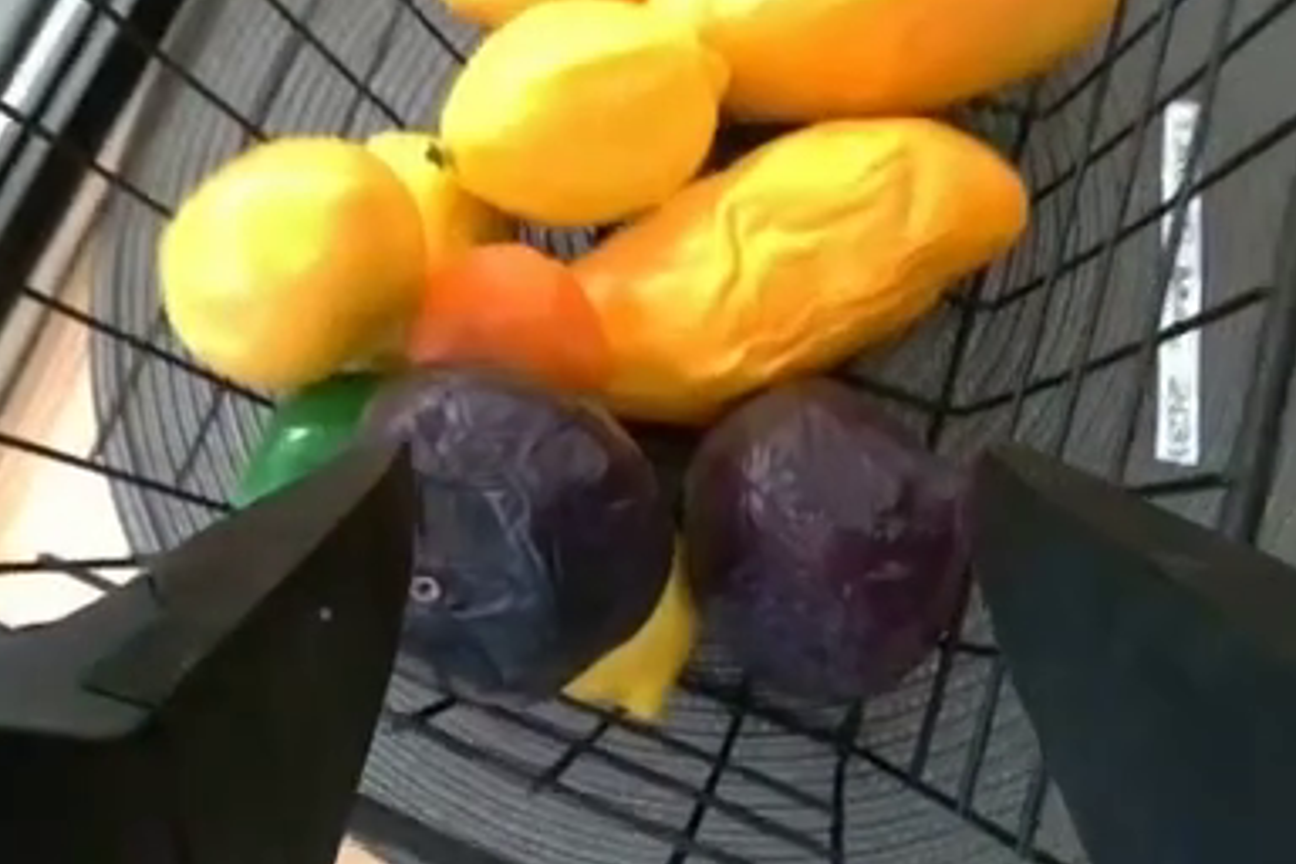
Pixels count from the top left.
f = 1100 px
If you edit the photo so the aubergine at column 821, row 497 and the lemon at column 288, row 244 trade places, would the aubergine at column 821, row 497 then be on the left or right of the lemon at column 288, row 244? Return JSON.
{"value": "left"}
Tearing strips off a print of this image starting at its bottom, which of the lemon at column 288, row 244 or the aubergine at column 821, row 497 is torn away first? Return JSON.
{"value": "the aubergine"}
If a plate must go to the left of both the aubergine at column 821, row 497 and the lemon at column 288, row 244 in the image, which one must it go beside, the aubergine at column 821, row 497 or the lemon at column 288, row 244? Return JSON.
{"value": "the lemon"}
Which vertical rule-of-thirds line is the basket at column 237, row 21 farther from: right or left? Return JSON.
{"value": "right"}
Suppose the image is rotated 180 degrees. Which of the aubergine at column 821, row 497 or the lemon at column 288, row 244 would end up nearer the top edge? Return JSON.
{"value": "the aubergine"}
